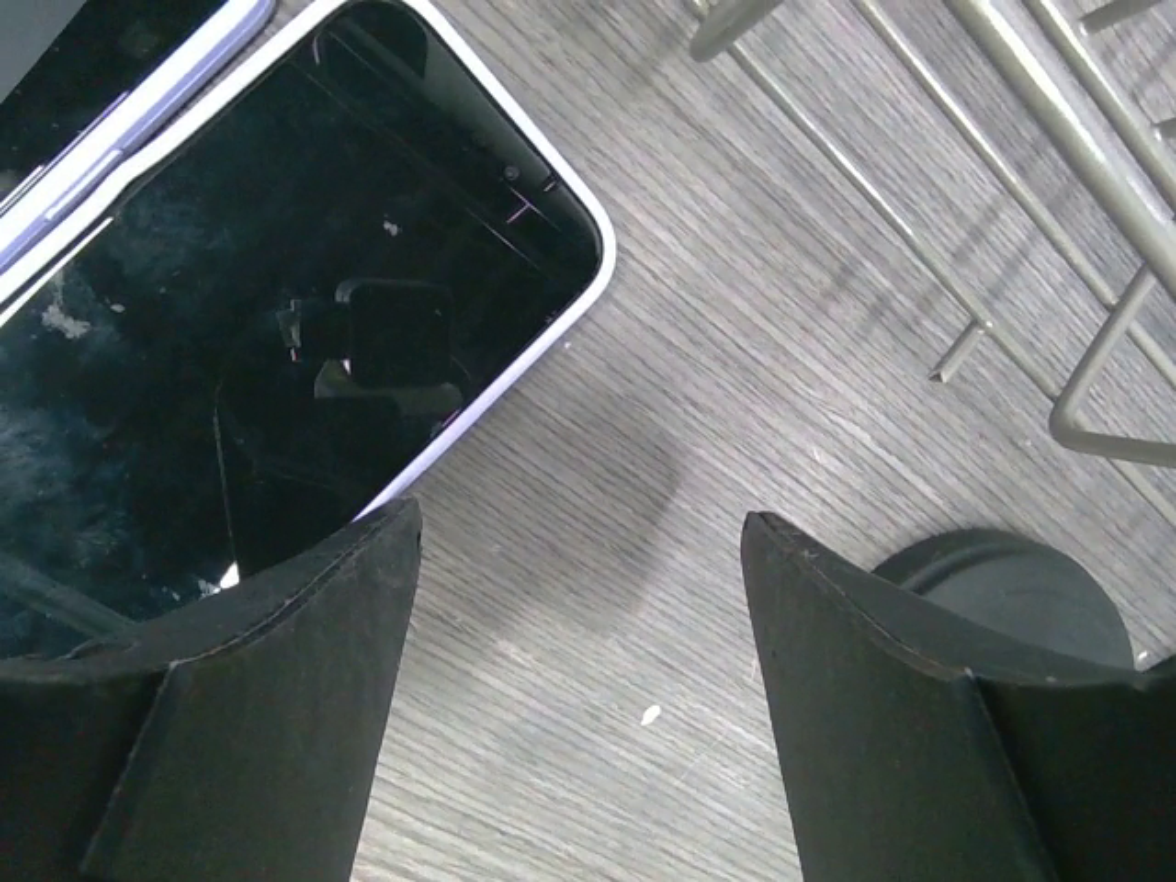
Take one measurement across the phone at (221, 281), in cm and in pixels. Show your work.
Physical size ≈ 7.7 cm
Edge pixels: (122, 164), (398, 491)
Size in pixels = √((398 - 122)² + (491 - 164)²) = 428 px
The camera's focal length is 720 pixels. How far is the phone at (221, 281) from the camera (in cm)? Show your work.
Depth = focal length × physical size / size in pixels = 720 × 7.7 / 428 = 13.0 cm
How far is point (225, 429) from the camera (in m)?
0.136
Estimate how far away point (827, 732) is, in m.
0.097
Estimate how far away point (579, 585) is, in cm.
17.1
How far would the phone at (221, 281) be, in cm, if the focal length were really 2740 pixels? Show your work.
Depth = focal length × physical size / size in pixels = 2740 × 7.7 / 428 = 49.3 cm
